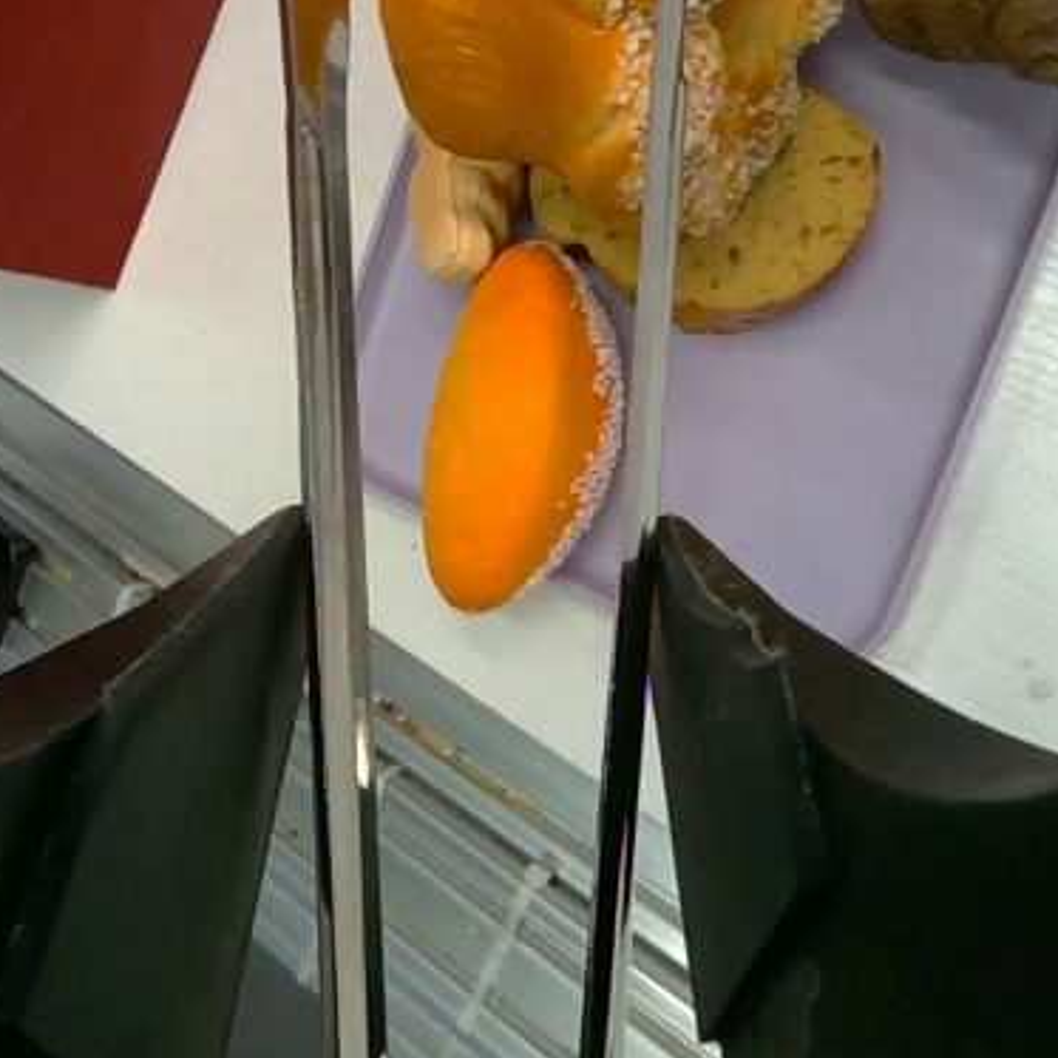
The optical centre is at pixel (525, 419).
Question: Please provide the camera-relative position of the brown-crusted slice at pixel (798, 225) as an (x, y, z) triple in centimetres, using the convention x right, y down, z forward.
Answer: (8.0, -5.7, 32.8)

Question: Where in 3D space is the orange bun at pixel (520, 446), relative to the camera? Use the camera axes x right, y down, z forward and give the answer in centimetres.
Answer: (-0.2, 0.8, 33.5)

